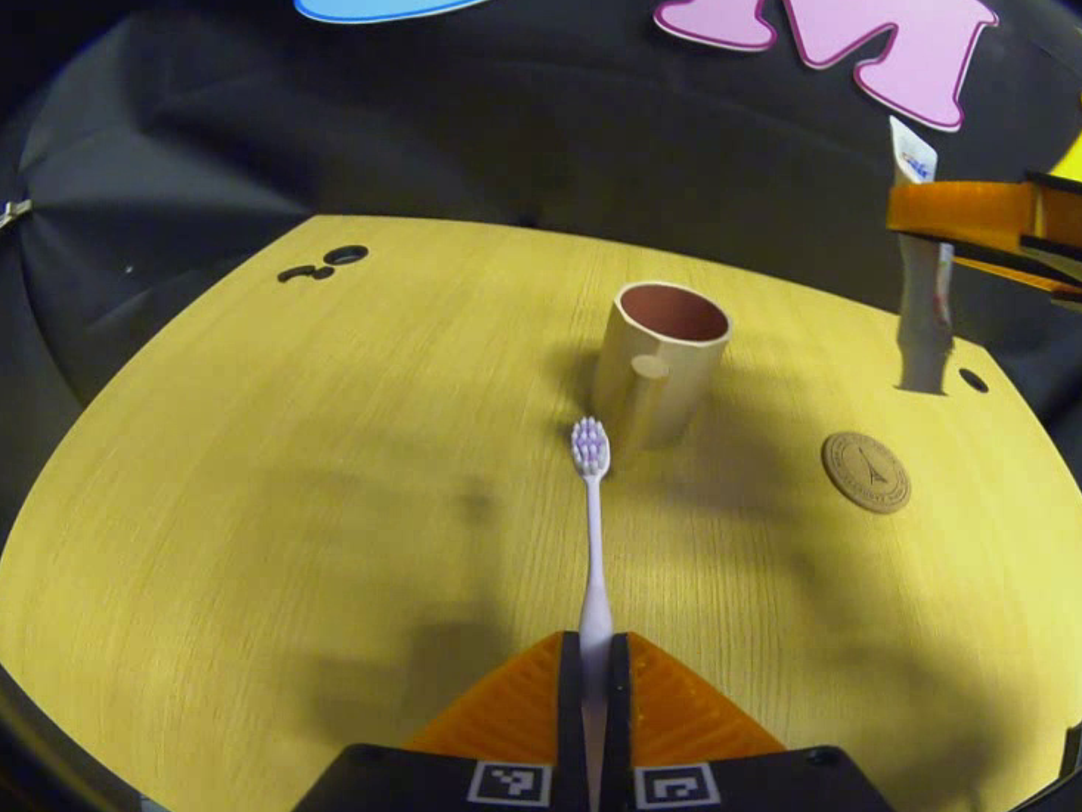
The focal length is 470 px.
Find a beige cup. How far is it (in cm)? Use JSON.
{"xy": [657, 352], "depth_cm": 26.1}
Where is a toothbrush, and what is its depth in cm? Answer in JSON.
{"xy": [585, 436], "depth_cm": 17.3}
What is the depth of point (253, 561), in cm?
20.9
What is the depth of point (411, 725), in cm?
17.3
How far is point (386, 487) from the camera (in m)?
0.27
